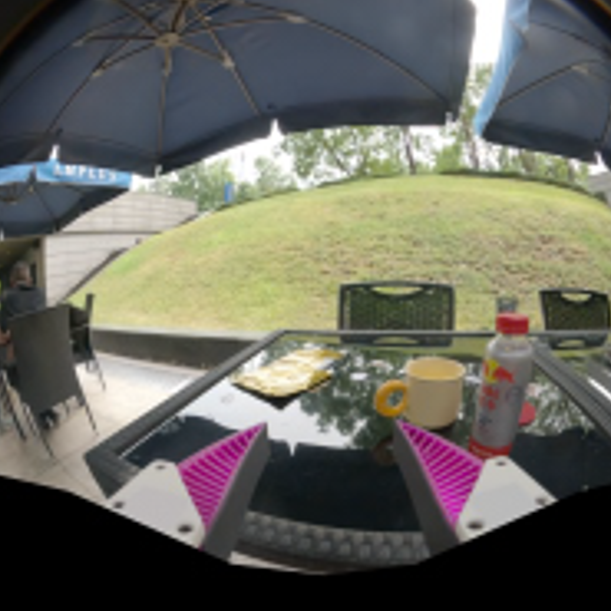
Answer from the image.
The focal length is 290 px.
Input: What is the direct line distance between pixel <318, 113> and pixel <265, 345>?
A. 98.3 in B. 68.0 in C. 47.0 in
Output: B
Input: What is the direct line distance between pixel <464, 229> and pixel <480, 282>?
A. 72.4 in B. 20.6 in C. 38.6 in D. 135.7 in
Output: C
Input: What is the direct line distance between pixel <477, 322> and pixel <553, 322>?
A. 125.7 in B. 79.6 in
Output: B
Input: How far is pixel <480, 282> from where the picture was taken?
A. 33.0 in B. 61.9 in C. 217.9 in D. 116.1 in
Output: D
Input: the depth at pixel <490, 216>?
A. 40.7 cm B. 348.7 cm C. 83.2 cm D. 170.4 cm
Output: B
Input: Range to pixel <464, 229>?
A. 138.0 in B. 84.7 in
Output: A
